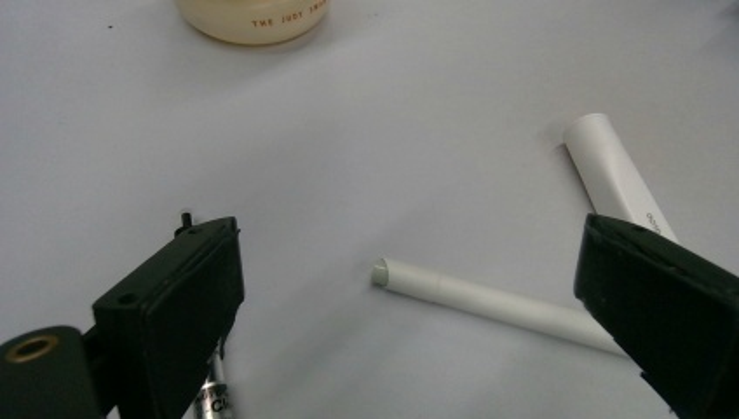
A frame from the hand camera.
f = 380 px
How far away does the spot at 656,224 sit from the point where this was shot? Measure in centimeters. 17.3 centimeters
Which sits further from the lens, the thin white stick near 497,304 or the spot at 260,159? the spot at 260,159
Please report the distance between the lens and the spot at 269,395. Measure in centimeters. 14.2 centimeters
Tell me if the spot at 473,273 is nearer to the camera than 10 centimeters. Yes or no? no
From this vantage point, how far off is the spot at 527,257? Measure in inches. 7.2 inches
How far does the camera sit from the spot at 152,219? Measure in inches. 6.9 inches
